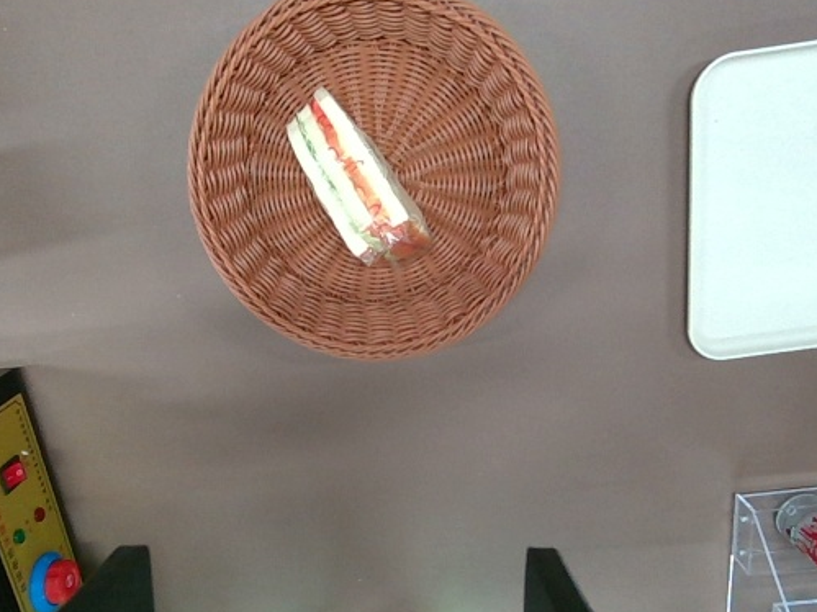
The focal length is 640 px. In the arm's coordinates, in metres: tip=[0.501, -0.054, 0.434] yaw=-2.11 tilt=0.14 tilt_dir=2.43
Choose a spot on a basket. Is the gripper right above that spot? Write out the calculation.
Basket: at (477, 247)
Going straight down, the gripper lands at: (385, 271)
Error right in the image ~ 0.082 m
Error up in the image ~ 0.021 m
Image right, in the arm's axes = (cos(yaw), sin(yaw)) = (cos(-2.11), sin(-2.11)) = (-0.513, -0.858)
Image up, in the arm's axes = (-sin(yaw), cos(yaw)) = (0.858, -0.513)
Move = error right * image right + error up * image up = 0.082 * (-0.513, -0.858) + 0.021 * (0.858, -0.513) = (-0.024, -0.081) m
New position = tip + move = (0.501, -0.054) + (-0.024, -0.081) = (0.477, -0.135) m
Length of the move = sqrt((-0.024)**2 + (-0.081)**2) = 0.084 m
Lined up (within 0.02 m)? 0.084 >= 0.02, so no
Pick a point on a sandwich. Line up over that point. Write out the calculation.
Sandwich: at (356, 182)
Going straight down, the gripper lands at: (385, 271)
Error right in the image ~ -0.017 m
Error up in the image ~ 0.081 m
Image right, in the arm's axes = (cos(yaw), sin(yaw)) = (cos(-2.11), sin(-2.11)) = (-0.513, -0.858)
Image up, in the arm's axes = (-sin(yaw), cos(yaw)) = (0.858, -0.513)
Move = error right * image right + error up * image up = -0.017 * (-0.513, -0.858) + 0.081 * (0.858, -0.513) = (0.078, -0.027) m
New position = tip + move = (0.501, -0.054) + (0.078, -0.027) = (0.579, -0.081) m
Length of the move = sqrt(0.078**2 + (-0.027)**2) = 0.083 m
Already lined up (within 0.02 m)? 0.083 >= 0.02, so no
